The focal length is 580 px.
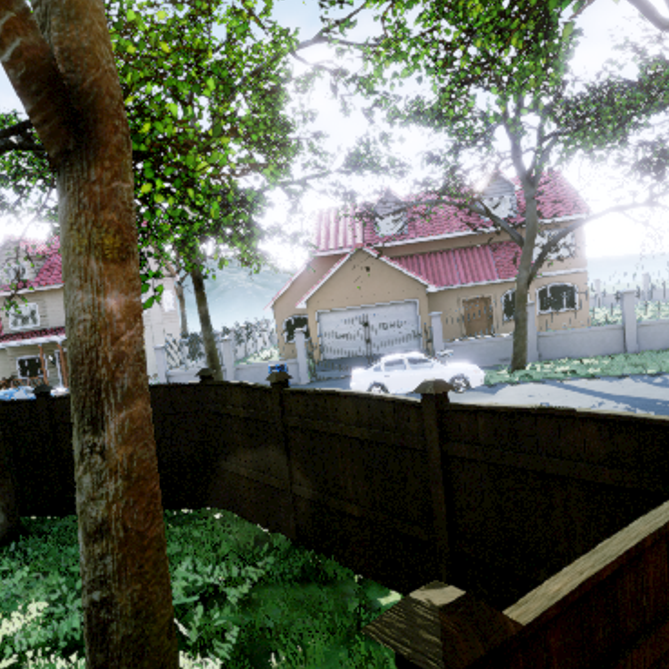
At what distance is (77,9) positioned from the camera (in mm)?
3075

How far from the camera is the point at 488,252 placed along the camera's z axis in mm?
34724

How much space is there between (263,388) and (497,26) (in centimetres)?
712

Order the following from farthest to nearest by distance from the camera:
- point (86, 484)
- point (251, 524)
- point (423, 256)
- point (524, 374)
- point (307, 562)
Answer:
1. point (423, 256)
2. point (524, 374)
3. point (251, 524)
4. point (307, 562)
5. point (86, 484)

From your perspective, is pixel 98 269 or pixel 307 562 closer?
pixel 98 269

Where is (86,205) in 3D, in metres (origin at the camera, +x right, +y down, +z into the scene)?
(-1.37, -0.70, 3.08)

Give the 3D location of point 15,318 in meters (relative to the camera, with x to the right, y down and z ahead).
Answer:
(-18.69, -0.93, 31.89)

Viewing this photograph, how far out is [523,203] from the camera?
36.1 meters

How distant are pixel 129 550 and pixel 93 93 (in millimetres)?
2514

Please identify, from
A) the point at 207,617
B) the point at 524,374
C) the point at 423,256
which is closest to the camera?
the point at 207,617

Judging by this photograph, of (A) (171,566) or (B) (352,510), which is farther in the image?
(A) (171,566)

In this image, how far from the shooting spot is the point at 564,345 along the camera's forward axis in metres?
25.4

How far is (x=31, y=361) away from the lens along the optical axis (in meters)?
32.0

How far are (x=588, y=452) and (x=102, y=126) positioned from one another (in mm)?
4274

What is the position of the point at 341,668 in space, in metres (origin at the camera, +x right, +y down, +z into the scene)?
(0.06, 3.34, 5.64)

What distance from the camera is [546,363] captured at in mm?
24992

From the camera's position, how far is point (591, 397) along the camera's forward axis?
17.6m

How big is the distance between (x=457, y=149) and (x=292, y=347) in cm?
1482

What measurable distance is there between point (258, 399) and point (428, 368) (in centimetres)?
1262

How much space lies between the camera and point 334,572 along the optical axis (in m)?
7.93

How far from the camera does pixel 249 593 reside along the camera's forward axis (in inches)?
287

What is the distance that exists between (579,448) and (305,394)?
3.70m

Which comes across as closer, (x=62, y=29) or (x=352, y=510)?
(x=62, y=29)
